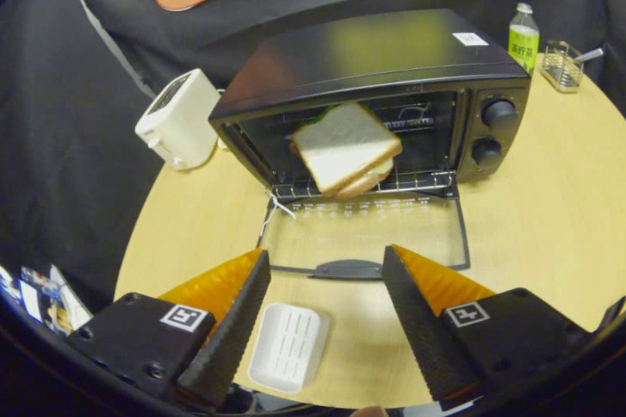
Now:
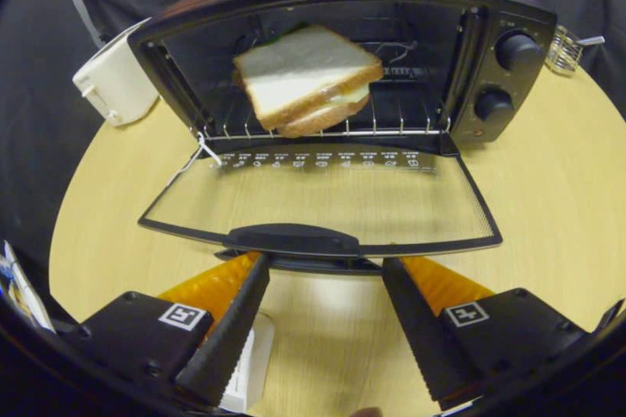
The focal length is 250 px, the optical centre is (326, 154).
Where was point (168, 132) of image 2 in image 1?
[233, 175]
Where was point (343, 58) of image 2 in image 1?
[373, 138]
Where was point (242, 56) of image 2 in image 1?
[297, 134]
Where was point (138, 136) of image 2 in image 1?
[202, 178]
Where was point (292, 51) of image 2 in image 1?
[335, 129]
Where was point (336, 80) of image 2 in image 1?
[369, 160]
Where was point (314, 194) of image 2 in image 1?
[357, 231]
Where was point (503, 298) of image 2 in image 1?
on the gripper
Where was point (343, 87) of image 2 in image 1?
[374, 164]
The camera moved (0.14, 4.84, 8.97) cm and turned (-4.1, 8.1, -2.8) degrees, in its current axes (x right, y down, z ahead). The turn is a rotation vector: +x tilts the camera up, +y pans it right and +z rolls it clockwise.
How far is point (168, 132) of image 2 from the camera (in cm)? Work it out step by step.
Same point in image 1: (233, 175)
Lens distortion: too large to triangulate
Depth ≈ 31.3 cm
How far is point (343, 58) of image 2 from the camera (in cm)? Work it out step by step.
Same point in image 1: (373, 138)
Lens distortion: too large to triangulate
Depth ≈ 18.5 cm
